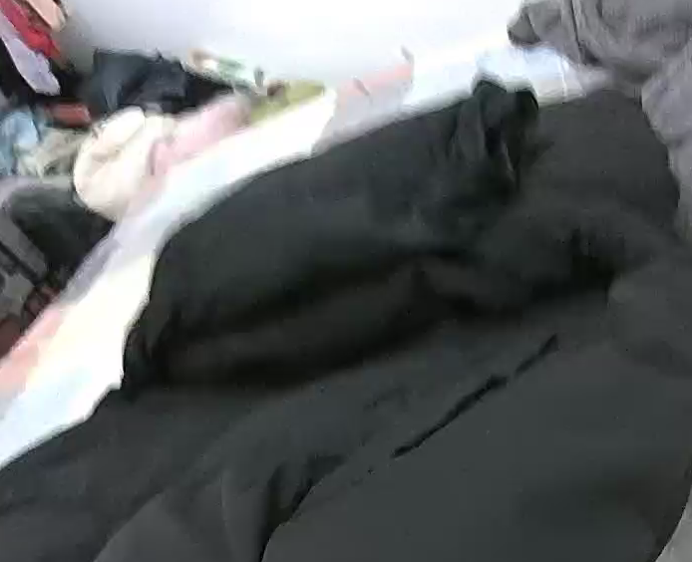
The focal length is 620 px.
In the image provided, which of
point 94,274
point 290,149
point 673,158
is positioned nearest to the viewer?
point 673,158

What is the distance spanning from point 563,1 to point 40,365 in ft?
3.219

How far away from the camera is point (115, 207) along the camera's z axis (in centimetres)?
201.1

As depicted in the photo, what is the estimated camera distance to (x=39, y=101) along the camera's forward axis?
199.9 cm

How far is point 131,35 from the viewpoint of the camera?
2.120 m

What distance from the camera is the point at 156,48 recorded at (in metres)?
2.139

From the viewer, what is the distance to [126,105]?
6.588 ft

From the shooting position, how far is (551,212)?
312 millimetres

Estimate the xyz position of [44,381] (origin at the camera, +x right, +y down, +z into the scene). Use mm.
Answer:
(-471, 143, 868)

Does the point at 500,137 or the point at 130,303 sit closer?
the point at 500,137

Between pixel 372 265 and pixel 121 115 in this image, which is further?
pixel 121 115

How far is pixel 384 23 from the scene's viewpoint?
74.76 inches

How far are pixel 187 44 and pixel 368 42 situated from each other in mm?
660

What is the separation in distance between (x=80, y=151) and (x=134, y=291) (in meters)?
1.339

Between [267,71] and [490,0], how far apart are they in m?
0.824

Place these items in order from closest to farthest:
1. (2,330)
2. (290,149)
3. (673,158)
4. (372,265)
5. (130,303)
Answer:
(372,265)
(673,158)
(130,303)
(290,149)
(2,330)

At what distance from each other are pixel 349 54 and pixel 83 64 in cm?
107.5

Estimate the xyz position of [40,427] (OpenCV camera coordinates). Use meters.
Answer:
(-0.420, 0.190, 0.750)

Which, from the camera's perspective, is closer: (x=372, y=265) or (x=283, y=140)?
(x=372, y=265)

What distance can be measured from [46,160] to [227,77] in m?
0.714

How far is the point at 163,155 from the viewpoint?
193.9 centimetres

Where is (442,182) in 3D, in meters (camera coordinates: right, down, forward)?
(0.056, -0.058, 0.349)

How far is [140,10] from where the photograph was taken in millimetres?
2038
